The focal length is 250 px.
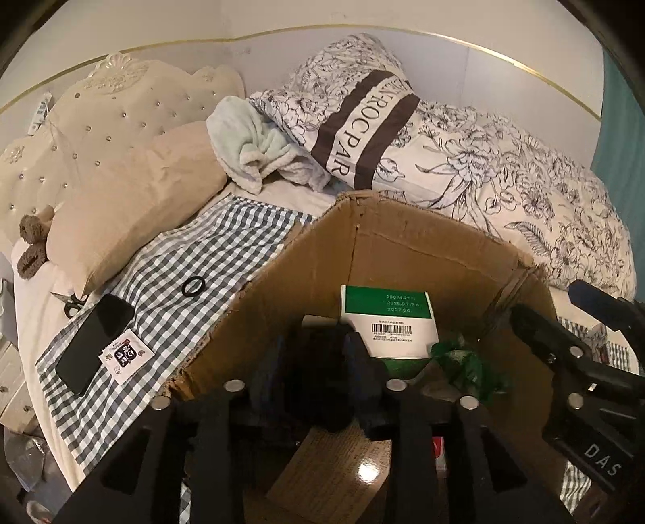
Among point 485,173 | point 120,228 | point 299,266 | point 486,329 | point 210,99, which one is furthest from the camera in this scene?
point 210,99

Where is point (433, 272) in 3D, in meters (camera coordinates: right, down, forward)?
(0.134, -0.005, 0.253)

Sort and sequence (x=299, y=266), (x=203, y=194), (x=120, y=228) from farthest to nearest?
1. (x=203, y=194)
2. (x=120, y=228)
3. (x=299, y=266)

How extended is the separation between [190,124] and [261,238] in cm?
47.6

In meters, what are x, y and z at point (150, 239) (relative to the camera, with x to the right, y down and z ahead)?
(-0.286, -0.065, 0.366)

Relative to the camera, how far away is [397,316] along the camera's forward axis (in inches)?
8.51

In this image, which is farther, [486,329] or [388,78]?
[388,78]

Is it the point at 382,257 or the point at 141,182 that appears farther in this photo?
the point at 141,182

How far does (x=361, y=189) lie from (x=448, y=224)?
0.26 m

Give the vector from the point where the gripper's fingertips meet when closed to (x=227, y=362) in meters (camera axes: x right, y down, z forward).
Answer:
(-0.051, 0.017, 0.008)

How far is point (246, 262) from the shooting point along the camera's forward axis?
379 mm

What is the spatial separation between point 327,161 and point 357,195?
24.4 cm

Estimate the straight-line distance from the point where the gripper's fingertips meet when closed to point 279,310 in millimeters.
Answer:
60

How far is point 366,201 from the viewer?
24.3cm

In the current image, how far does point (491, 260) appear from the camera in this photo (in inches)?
8.16

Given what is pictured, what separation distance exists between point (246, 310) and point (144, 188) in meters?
0.42

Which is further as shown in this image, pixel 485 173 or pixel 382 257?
pixel 485 173

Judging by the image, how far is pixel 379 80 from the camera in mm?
390

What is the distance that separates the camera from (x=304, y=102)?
44.6cm

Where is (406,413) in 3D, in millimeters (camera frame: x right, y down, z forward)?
(28, 40, 62)

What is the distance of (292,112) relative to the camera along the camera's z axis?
442mm

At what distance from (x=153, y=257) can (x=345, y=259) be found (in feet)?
1.01

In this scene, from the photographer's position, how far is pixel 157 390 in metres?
0.22

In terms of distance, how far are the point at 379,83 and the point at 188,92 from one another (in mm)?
1090

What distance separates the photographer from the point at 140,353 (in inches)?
9.71

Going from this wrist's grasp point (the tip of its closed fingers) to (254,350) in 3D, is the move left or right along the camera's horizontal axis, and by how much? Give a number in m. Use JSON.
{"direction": "left", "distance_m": 0.041}

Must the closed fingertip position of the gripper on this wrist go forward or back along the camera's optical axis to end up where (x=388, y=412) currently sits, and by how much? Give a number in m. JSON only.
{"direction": "back", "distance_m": 0.063}
